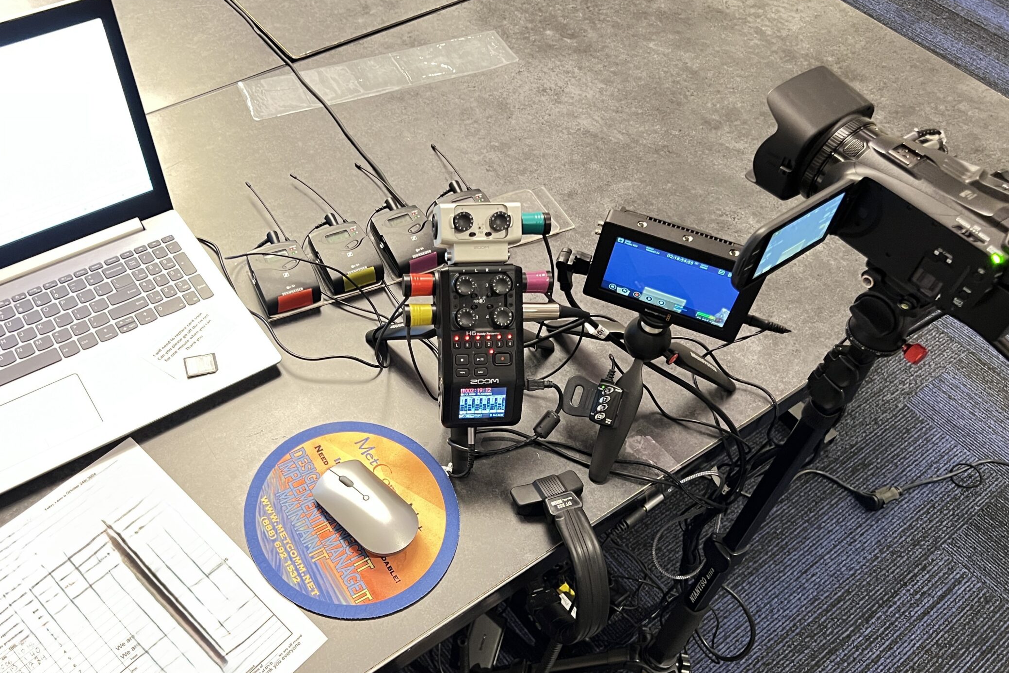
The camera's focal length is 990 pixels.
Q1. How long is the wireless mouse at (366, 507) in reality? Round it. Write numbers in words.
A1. Nine centimetres.

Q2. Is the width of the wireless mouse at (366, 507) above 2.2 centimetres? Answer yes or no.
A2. Yes.

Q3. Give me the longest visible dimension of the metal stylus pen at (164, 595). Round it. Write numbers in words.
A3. Fifteen centimetres.

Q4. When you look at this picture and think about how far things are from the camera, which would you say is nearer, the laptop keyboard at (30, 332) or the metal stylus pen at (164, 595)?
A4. The metal stylus pen.

